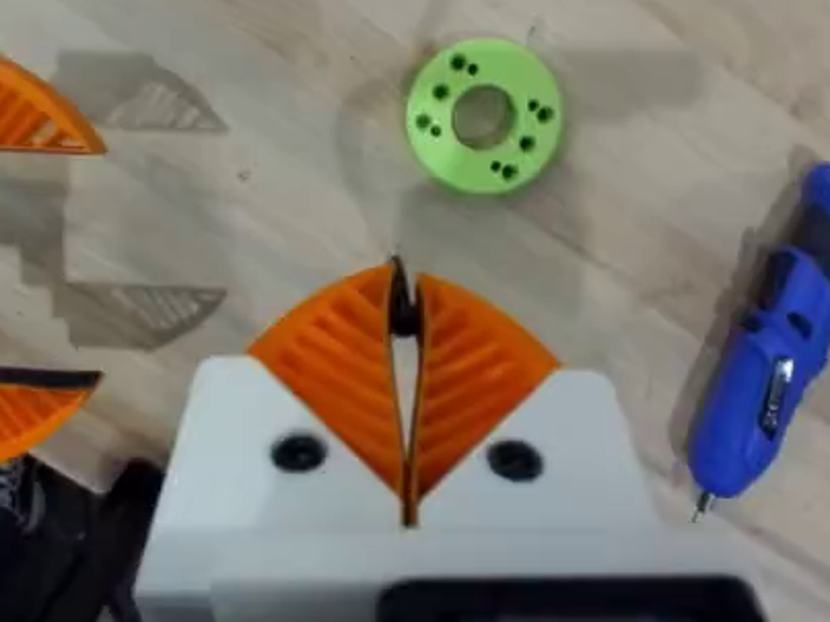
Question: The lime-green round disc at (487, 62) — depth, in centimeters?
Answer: Estimated at 42.6 centimeters.

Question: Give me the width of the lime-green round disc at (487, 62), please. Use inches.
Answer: Best guess: 3.5 inches.

